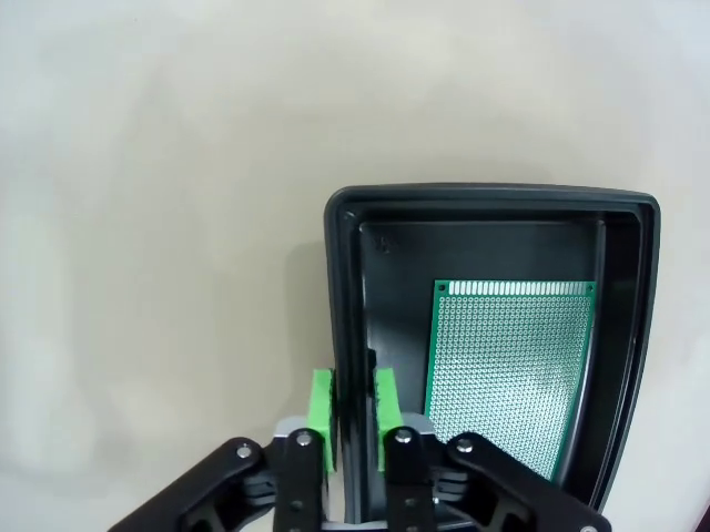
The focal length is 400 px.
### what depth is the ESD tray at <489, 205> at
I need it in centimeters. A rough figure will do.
Roughly 13 cm.

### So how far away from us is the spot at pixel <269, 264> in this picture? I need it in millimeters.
Roughly 159 mm.

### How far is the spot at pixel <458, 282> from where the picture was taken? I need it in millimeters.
Roughly 163 mm.

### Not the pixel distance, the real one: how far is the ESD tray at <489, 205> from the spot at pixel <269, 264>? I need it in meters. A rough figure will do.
Roughly 0.09 m.

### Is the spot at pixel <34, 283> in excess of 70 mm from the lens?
Yes.

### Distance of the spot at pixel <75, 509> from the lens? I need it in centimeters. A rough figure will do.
Roughly 18 cm.

